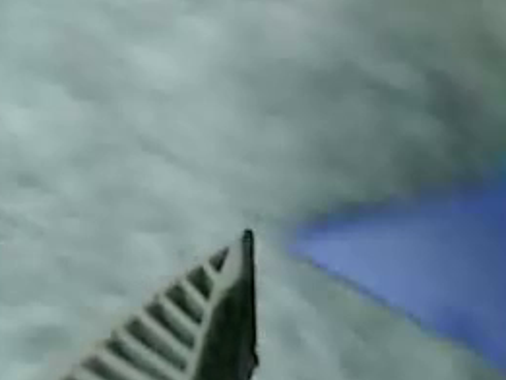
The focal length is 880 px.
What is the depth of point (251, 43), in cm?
17.0
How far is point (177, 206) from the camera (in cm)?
17.0
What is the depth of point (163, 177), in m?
0.170
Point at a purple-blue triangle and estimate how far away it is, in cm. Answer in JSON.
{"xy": [439, 256], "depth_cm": 16.3}
